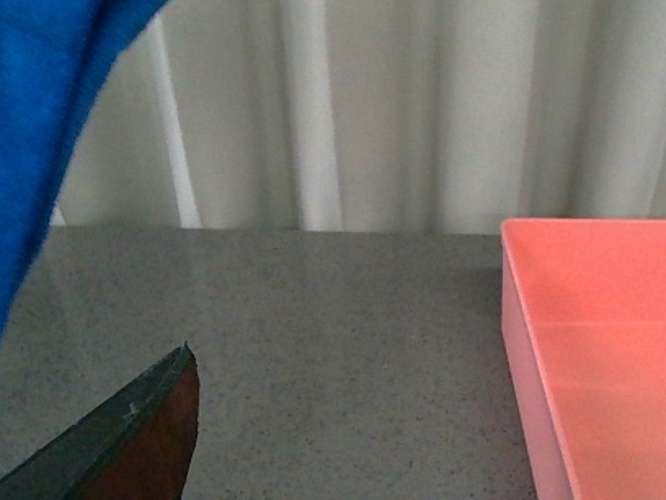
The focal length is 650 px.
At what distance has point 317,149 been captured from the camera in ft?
2.233

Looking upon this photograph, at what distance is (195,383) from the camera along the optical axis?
10.3 centimetres

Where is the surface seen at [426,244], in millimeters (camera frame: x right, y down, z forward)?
(103, -6, 705)

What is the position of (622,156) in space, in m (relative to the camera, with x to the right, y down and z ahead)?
(0.302, -0.098, 0.646)

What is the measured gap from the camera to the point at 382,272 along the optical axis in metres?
0.661

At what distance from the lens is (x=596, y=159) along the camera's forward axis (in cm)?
66.8

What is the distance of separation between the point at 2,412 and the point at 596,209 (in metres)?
0.592

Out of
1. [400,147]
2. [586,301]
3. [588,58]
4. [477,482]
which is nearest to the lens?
[477,482]

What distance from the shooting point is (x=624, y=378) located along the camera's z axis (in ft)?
1.647

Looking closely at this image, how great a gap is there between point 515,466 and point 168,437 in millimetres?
396

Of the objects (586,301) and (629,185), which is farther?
(629,185)

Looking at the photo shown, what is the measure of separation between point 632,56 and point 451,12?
18.2 cm

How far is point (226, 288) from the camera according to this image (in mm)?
653

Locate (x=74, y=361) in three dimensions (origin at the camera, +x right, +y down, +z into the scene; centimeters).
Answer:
(-21.6, 9.4, 57.6)

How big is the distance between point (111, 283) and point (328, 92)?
0.288 m

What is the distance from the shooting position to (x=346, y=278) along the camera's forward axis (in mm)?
657

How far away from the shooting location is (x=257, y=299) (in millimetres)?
633

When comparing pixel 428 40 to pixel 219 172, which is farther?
pixel 219 172

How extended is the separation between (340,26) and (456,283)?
0.269m

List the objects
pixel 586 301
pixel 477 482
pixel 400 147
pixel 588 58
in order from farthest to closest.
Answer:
pixel 400 147 > pixel 588 58 > pixel 586 301 > pixel 477 482

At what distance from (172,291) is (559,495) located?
433 mm

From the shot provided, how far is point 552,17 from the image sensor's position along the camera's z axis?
0.590m

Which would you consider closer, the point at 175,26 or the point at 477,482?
the point at 477,482
